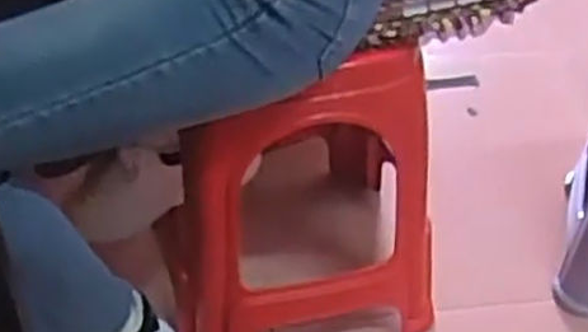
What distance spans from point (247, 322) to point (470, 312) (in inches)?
12.91

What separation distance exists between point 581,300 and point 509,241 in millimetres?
448

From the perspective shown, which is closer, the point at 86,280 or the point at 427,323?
the point at 86,280

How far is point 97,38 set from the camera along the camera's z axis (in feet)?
2.779

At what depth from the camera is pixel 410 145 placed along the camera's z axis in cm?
106.3

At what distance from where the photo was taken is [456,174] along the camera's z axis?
1657 millimetres

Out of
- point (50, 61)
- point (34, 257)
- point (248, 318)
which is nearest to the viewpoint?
point (50, 61)

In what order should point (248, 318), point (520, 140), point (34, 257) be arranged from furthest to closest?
point (520, 140), point (248, 318), point (34, 257)

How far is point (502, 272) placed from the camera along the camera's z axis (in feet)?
5.727

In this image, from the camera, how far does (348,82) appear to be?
986mm

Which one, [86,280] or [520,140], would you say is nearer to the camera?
[86,280]

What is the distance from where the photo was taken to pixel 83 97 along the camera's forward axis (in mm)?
821

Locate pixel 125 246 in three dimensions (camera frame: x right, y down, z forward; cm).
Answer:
(-22.7, 10.9, 127.5)

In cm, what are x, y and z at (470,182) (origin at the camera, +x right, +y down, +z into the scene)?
(31.7, 2.9, 166.7)

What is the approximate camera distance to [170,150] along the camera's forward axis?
3.749 ft

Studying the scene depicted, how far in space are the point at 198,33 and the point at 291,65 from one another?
97mm

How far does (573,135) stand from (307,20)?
91.8 centimetres

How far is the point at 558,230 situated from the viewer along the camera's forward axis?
1.721 m

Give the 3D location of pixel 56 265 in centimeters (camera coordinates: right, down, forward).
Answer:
(-24.5, 10.3, 98.0)

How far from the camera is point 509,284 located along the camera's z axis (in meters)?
1.748

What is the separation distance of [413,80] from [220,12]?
268 millimetres

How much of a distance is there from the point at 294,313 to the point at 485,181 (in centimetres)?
65.2

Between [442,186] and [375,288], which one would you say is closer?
[375,288]
